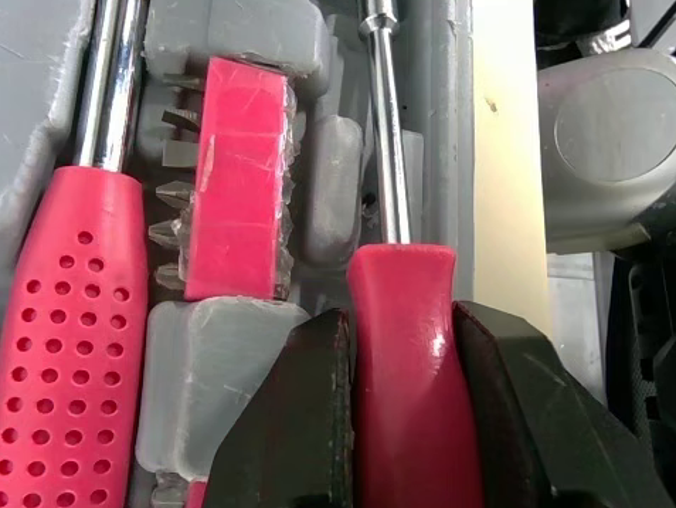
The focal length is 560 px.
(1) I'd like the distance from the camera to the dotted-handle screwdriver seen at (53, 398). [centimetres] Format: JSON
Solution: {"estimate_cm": 9}
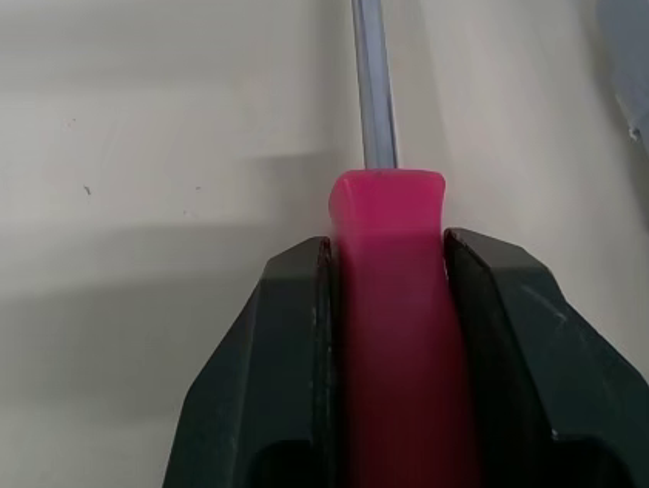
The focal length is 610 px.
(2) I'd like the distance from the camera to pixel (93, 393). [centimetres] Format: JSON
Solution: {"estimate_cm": 10}
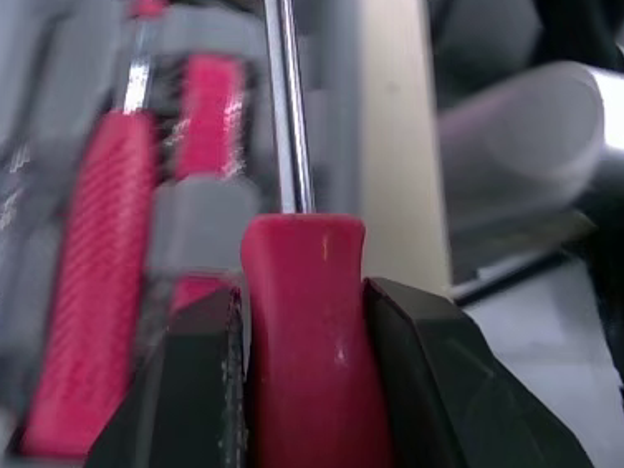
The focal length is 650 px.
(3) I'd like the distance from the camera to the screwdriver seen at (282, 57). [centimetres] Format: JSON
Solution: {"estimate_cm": 11}
